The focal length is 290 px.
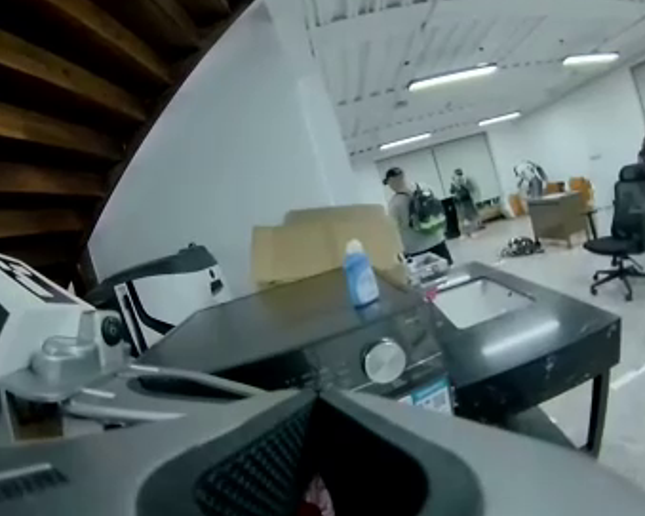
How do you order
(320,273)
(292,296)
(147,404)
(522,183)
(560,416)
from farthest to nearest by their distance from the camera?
1. (522,183)
2. (560,416)
3. (320,273)
4. (292,296)
5. (147,404)

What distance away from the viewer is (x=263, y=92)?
1462 mm

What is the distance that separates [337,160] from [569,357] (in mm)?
1830

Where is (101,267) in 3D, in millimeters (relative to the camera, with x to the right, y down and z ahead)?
(-1436, 72, 1598)

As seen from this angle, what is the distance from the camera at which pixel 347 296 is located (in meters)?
0.583

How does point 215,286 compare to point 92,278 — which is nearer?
point 215,286

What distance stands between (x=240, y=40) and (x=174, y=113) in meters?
0.587

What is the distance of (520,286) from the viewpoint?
3.198 ft

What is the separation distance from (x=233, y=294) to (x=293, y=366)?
126.2cm

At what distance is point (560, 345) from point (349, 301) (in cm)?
55.2

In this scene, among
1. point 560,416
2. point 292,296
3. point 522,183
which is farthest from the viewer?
point 522,183

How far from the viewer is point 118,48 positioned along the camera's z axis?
3.113 feet

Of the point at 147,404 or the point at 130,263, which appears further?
the point at 130,263

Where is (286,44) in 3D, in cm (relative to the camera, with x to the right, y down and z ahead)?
(-22.5, -130.5, 149.1)

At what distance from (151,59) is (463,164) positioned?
195.99 inches

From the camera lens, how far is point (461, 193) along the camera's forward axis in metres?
4.702

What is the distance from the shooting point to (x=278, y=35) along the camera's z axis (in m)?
1.416

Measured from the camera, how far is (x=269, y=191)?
1.536 meters

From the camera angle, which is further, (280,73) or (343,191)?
(343,191)

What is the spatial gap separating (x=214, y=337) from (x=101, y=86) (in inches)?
55.70

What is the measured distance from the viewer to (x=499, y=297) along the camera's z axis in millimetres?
980

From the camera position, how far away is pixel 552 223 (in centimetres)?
337.4

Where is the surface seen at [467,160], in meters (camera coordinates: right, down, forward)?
(2.632, -1.754, 4.697)
